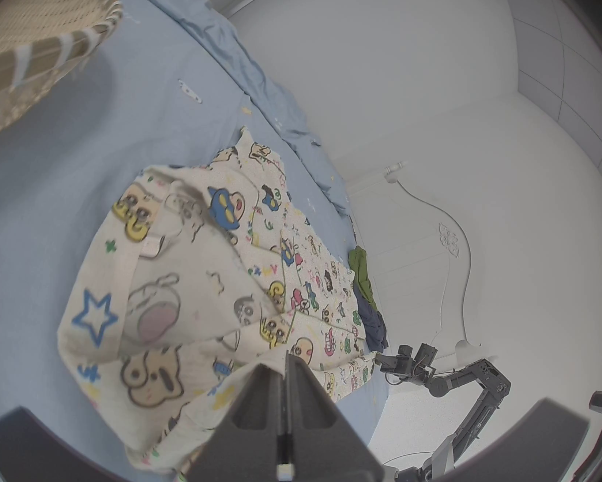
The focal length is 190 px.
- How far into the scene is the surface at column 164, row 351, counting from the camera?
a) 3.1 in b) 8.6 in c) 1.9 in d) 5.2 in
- a
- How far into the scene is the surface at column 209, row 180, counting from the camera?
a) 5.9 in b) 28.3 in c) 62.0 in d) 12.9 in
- a
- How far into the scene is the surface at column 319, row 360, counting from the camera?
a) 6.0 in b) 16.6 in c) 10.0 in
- c
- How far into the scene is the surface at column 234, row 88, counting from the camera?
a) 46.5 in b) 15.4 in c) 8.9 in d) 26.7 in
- b
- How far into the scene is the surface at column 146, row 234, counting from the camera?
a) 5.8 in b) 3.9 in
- b
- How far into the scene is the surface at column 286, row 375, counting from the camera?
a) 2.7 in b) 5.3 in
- a
